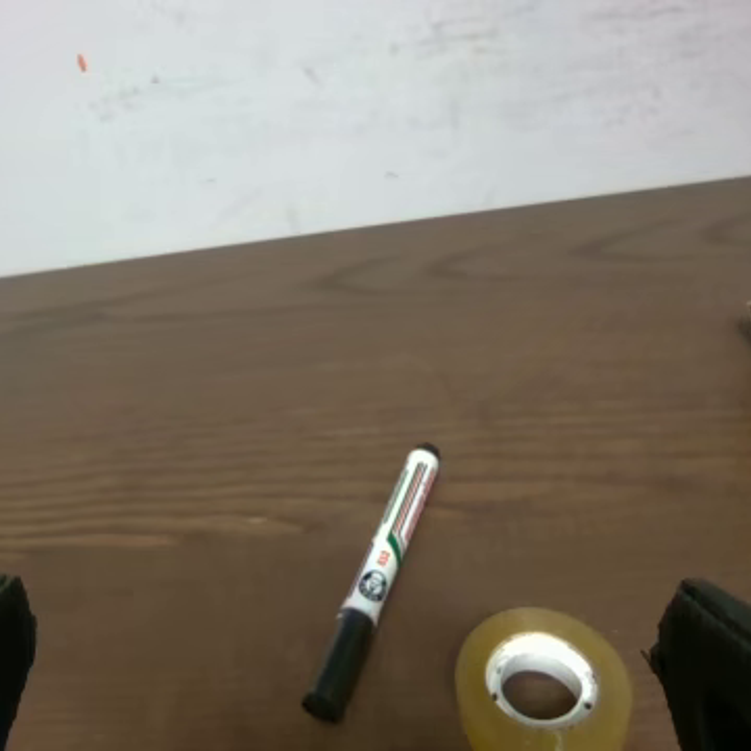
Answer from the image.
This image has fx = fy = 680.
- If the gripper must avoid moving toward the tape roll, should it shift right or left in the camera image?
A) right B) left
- B) left
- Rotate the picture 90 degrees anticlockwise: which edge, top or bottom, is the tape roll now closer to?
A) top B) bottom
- A) top
